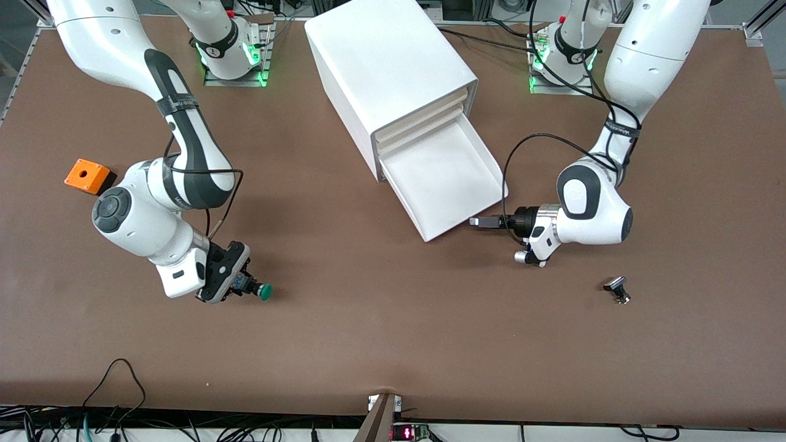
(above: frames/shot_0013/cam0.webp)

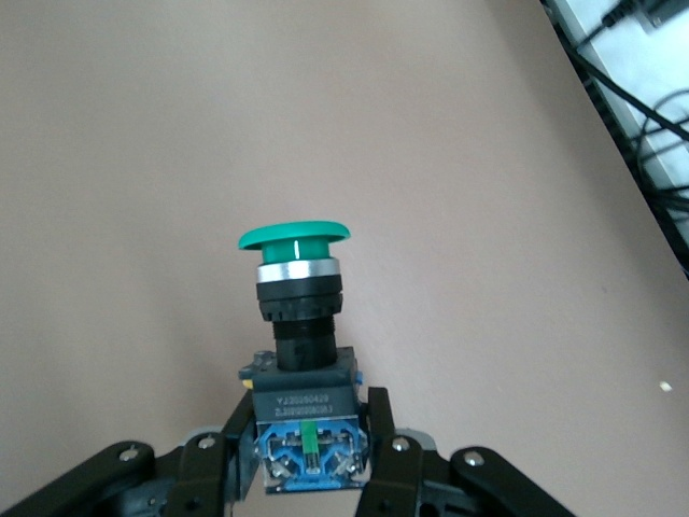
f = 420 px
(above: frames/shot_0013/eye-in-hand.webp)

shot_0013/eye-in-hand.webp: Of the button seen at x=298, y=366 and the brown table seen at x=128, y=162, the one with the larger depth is the brown table.
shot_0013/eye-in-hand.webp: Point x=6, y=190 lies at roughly 297 mm from the camera.
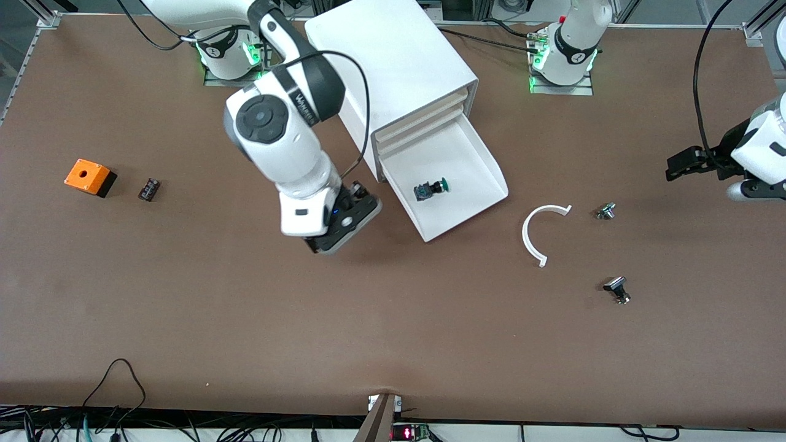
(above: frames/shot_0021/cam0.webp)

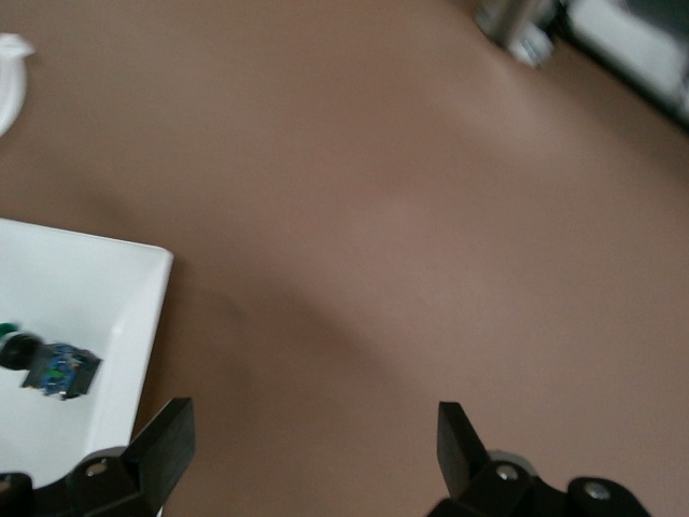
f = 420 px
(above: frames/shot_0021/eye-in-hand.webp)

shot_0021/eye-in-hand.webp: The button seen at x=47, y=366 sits 330 mm from the camera.
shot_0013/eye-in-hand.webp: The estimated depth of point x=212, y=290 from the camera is 294 mm.
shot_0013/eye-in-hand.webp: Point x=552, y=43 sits 334 mm from the camera.
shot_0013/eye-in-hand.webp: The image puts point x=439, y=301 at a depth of 301 mm.
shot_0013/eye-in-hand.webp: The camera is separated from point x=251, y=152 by 310 mm.
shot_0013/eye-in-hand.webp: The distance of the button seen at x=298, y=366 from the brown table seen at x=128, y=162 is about 250 mm.
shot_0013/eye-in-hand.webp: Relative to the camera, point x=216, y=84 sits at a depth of 316 mm.
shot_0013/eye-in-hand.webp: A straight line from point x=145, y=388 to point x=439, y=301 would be 213 mm long.
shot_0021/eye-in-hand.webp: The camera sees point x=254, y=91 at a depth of 443 mm.
